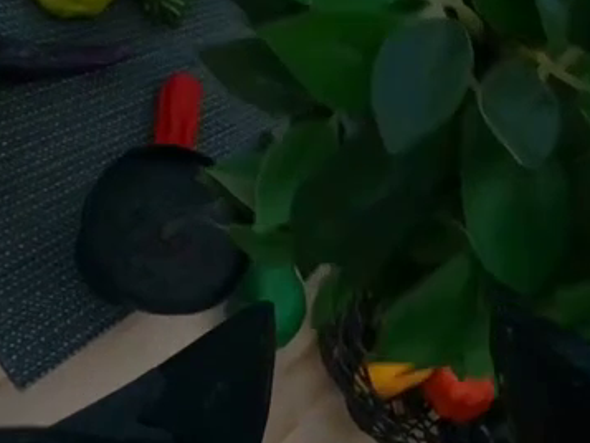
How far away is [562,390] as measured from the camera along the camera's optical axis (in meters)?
0.07

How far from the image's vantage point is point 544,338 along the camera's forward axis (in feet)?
0.27

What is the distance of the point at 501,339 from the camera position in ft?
0.31

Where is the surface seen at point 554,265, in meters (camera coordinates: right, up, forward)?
(0.057, -0.010, 0.112)

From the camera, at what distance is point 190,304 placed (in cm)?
37.6

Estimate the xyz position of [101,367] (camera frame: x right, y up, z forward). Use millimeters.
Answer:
(-146, -112, 416)

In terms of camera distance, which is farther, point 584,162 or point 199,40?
point 199,40

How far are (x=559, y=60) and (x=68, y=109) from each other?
42.4 cm

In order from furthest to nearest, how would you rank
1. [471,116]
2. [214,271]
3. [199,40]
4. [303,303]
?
[199,40] > [303,303] > [214,271] > [471,116]

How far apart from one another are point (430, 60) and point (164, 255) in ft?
0.98

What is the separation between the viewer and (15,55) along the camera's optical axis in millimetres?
415

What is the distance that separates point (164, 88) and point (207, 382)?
0.46 m

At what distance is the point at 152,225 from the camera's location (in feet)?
1.24

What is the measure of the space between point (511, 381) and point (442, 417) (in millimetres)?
538

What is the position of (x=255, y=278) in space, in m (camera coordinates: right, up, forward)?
(-0.033, -0.049, 0.463)

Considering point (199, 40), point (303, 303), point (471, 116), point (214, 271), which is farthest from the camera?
point (199, 40)

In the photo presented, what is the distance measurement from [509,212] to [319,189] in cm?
4.1

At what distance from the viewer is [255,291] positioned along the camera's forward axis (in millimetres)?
458

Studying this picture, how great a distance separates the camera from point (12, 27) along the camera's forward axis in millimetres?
446

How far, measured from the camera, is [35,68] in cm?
42.8

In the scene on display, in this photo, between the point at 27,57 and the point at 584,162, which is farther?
the point at 27,57

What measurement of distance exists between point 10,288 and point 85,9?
9.11 inches

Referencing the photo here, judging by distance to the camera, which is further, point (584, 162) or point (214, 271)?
point (214, 271)
